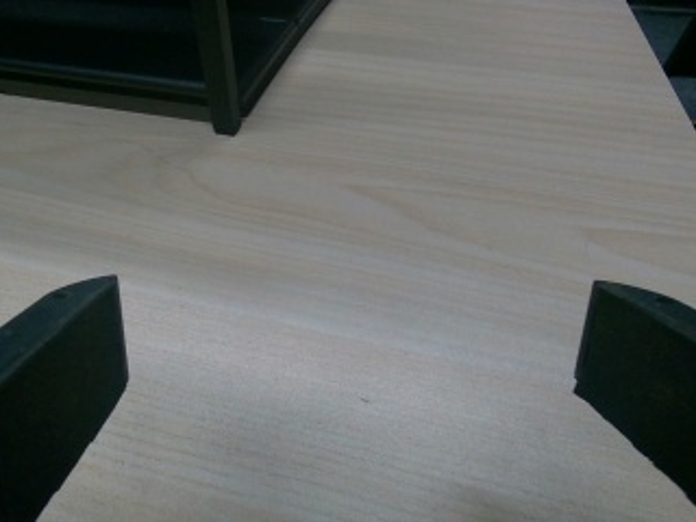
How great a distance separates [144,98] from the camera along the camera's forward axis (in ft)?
0.720

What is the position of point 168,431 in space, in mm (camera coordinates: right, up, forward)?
(-44, -42, 112)

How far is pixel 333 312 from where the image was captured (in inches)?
5.51

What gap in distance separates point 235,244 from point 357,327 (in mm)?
51

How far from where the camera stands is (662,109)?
0.234m

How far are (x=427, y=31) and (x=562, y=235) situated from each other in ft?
0.598

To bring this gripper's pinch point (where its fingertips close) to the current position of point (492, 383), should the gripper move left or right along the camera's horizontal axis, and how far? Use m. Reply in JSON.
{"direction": "right", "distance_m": 0.038}

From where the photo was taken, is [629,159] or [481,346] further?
[629,159]

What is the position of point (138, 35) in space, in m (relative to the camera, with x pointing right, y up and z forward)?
(-0.103, 0.111, 0.224)

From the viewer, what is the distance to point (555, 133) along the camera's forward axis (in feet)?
0.708

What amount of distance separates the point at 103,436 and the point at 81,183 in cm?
10.7

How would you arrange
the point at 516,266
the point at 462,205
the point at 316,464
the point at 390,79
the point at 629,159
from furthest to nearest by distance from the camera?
the point at 390,79, the point at 629,159, the point at 462,205, the point at 516,266, the point at 316,464

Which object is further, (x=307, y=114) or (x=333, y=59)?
(x=333, y=59)

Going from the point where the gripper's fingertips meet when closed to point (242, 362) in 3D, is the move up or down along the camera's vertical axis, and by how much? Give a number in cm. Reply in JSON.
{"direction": "down", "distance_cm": 2.1}

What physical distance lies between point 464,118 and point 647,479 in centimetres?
15.9

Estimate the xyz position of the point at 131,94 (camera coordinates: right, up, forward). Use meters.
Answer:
(-0.105, 0.081, 0.221)

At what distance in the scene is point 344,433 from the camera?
115 millimetres

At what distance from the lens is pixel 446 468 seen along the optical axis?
0.111 metres

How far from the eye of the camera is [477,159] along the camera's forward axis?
0.198m

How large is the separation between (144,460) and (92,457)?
0.012 metres

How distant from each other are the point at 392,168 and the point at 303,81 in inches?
3.29

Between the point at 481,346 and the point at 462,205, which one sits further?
the point at 462,205

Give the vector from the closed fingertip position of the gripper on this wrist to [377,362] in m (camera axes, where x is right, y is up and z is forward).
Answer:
(0.009, -0.021, 0.017)

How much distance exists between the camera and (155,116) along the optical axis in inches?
8.30

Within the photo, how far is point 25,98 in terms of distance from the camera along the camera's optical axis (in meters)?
0.217

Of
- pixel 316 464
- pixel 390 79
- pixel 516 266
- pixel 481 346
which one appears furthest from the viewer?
pixel 390 79

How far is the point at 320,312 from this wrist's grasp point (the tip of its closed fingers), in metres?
0.029
